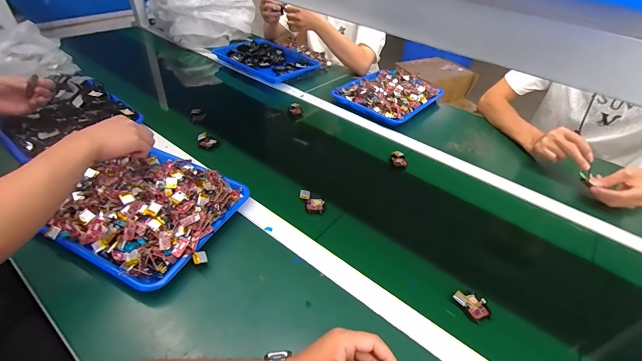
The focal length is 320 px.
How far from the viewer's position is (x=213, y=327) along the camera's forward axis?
43.3cm

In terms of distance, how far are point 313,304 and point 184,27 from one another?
42.46 inches

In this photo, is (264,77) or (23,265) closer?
(23,265)

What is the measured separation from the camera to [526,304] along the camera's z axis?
115.1 centimetres

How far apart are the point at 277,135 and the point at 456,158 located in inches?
28.91

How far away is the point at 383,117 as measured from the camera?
0.86 metres

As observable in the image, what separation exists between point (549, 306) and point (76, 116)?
151.5cm

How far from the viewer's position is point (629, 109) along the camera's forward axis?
78.6cm

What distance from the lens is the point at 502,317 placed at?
46.0cm

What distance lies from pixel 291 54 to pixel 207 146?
536 mm

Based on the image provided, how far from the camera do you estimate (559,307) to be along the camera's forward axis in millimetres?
1083

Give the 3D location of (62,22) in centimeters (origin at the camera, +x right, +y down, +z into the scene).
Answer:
(-121.8, -74.3, 149.7)

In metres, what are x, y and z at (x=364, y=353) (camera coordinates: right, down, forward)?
(0.050, 0.200, 0.367)

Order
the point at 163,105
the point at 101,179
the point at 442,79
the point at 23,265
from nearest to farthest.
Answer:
1. the point at 23,265
2. the point at 101,179
3. the point at 163,105
4. the point at 442,79

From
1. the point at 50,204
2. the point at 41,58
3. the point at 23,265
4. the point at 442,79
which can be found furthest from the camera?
the point at 442,79

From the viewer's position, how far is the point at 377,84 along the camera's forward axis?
3.211 feet

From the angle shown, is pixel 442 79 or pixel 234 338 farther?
pixel 442 79

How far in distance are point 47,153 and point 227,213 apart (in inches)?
10.40

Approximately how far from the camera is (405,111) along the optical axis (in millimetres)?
884

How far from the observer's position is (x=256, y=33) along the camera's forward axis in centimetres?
124.7

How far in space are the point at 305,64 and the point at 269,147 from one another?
0.40 meters

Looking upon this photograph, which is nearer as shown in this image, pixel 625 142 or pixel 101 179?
pixel 101 179

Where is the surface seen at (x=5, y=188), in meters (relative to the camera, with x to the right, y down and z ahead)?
(-0.370, 0.009, 0.373)
